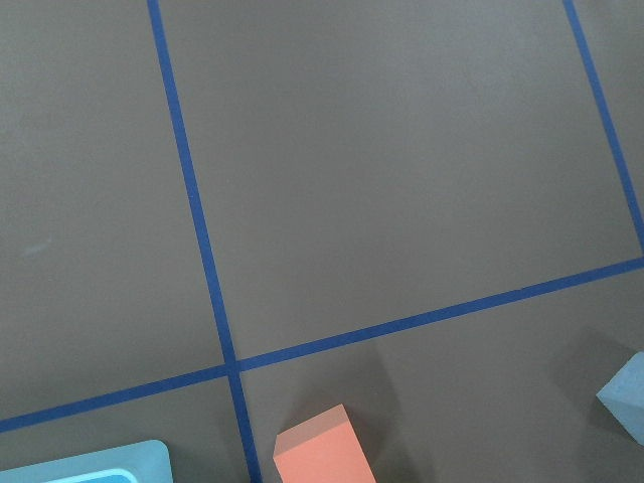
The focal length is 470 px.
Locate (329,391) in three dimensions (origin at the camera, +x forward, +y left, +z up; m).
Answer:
(0.414, -0.007, -0.132)

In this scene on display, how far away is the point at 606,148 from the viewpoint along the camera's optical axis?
0.455 metres

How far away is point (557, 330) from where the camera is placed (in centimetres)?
43.2

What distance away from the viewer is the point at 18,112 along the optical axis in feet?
1.398

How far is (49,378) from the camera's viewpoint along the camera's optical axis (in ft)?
1.319

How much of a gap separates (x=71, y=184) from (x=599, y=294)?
19.57 inches

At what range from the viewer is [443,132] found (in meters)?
0.447

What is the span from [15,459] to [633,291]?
1.881 feet

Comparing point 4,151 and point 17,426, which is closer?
point 17,426

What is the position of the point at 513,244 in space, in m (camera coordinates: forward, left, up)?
(0.439, -0.180, -0.001)

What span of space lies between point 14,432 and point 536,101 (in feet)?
1.846

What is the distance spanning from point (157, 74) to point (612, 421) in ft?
1.733

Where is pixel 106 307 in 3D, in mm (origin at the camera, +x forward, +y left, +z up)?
(411, 190, -56)

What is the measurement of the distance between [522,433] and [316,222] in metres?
0.266

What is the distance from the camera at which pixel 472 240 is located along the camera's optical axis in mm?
437

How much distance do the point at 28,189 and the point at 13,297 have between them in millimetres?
97

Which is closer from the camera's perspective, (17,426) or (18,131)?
(17,426)

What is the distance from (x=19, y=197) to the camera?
418mm

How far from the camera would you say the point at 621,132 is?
458mm

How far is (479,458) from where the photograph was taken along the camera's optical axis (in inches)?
16.33
